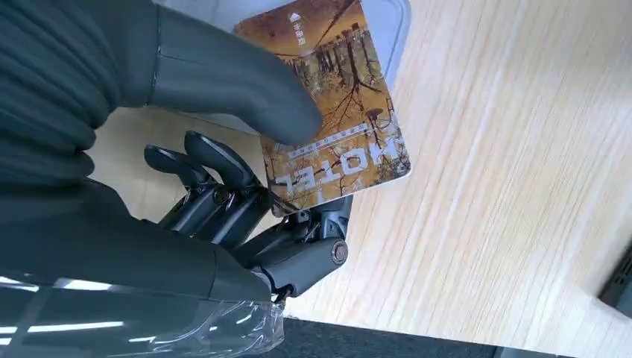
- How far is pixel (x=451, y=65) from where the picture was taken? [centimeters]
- approx. 19.2 centimetres
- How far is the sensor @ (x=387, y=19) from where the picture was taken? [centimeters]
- approx. 16.3 centimetres
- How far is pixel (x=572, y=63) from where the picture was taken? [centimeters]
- approx. 21.7 centimetres
